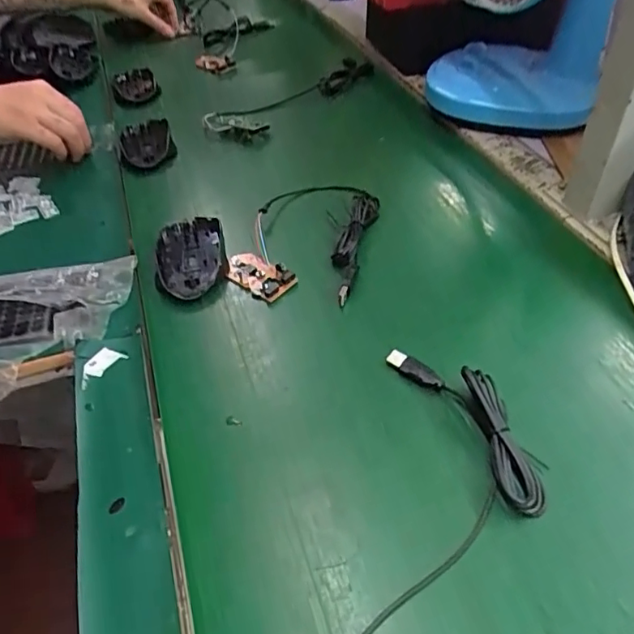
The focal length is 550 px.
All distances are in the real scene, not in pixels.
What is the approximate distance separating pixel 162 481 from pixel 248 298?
6.99 inches

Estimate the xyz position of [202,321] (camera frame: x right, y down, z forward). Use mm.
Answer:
(-94, 4, 451)

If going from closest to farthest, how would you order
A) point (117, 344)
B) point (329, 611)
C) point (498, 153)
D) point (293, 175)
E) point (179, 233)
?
1. point (329, 611)
2. point (117, 344)
3. point (179, 233)
4. point (498, 153)
5. point (293, 175)

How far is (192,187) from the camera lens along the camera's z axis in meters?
0.707

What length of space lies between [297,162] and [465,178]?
24.1 cm

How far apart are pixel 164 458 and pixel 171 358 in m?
0.084

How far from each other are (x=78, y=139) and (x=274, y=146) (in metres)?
0.240

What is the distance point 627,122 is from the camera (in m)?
0.456

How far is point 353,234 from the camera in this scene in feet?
1.646

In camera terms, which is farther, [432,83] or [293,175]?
[293,175]

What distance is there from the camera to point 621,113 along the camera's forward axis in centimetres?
45.0

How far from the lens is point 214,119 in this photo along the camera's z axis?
703mm

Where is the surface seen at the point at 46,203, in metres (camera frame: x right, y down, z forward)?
(-0.285, -0.119, 0.579)

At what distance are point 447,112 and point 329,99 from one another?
17.2cm

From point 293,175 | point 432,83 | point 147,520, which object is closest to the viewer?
point 147,520

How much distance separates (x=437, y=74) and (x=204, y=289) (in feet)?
1.485

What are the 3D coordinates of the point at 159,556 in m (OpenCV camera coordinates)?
(-0.092, 0.139, 0.319)

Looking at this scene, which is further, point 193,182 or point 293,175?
point 293,175

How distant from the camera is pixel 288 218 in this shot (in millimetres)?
575

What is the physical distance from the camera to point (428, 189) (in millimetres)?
741

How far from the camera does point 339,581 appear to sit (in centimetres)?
30.8

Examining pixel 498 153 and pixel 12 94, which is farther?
pixel 498 153

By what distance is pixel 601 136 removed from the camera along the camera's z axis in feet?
1.562
